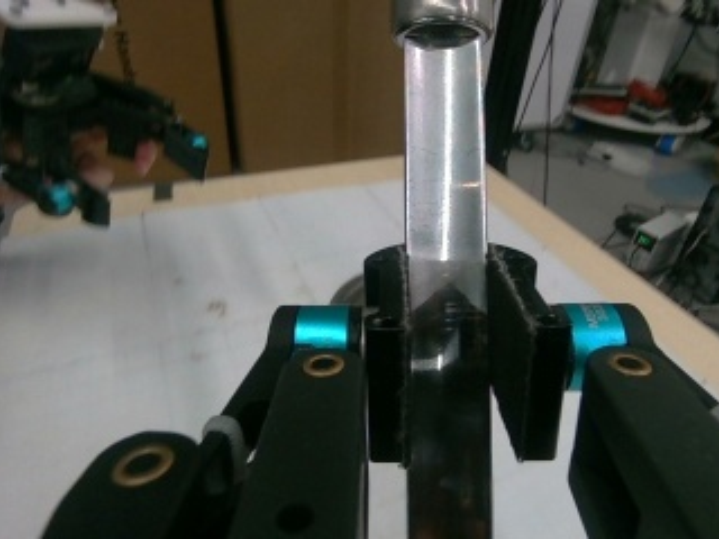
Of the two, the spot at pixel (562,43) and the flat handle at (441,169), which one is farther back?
The spot at pixel (562,43)
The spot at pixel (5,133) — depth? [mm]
301 millimeters
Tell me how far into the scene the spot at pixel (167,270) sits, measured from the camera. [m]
0.455 meters
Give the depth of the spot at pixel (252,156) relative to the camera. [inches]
74.6 inches
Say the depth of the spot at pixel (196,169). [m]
0.351 meters
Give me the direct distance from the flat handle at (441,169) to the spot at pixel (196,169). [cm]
28.6 centimeters
